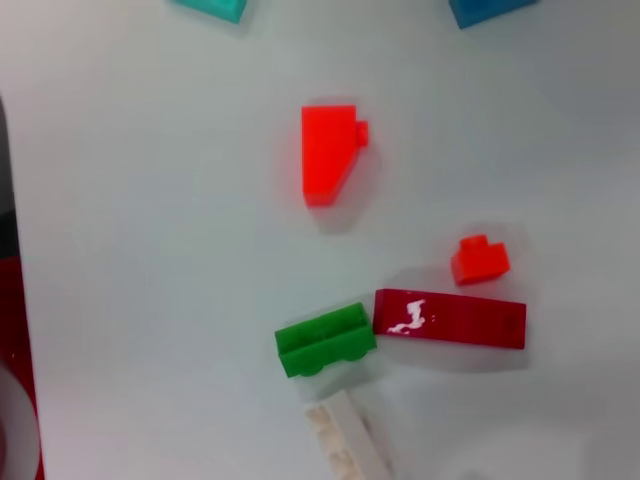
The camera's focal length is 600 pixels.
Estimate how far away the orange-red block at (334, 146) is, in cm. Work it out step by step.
Physical span ≈ 3.1 cm
Opposite edges: (334, 106), (336, 196)
Apparent span = sqrt((336 - 334)^2 + (196 - 106)^2) = 90 px
Depth = focal length * physical span / apparent span = 600 * 3.1 / 90 = 20.7 cm
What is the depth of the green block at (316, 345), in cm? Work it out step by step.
Physical span ≈ 3.0 cm
Opposite edges: (280, 358), (370, 326)
Apparent span = sqrt((370 - 280)^2 + (358 - 326)^2) = 96 px
Depth = focal length * physical span / apparent span = 600 * 3.0 / 96 = 18.8 cm
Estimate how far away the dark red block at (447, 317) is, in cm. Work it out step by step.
Physical span ≈ 4.8 cm
Opposite edges: (375, 310), (525, 326)
Apparent span = sqrt((525 - 375)^2 + (326 - 310)^2) = 151 px
Depth = focal length * physical span / apparent span = 600 * 4.8 / 151 = 19.1 cm
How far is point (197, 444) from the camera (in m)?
0.200
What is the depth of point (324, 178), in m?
0.202
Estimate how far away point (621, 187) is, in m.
0.211
